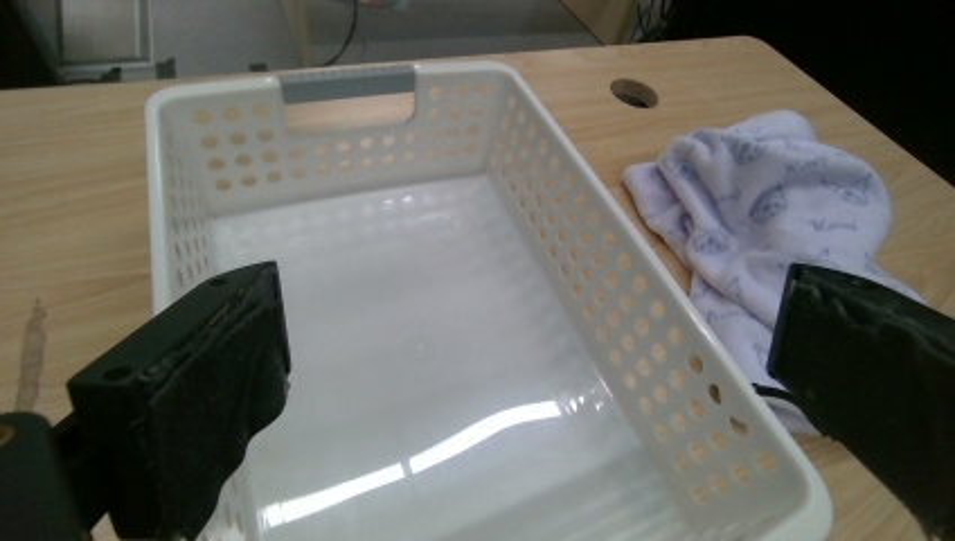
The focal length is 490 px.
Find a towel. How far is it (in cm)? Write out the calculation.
Position in the image: (778, 197)
Edge pixels: (692, 286), (878, 175)
Size in the image = sqrt((878 - 692)**2 + (286 - 175)**2) = 217 px
True size ~ 13.5 cm
Depth = focal length * true size / size in the image = 490 * 13.5 / 217 = 30.5 cm
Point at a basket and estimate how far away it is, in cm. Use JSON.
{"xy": [170, 170], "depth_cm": 23.5}
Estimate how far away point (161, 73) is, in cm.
141.7
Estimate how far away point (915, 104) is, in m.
0.889
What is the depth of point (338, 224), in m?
0.318
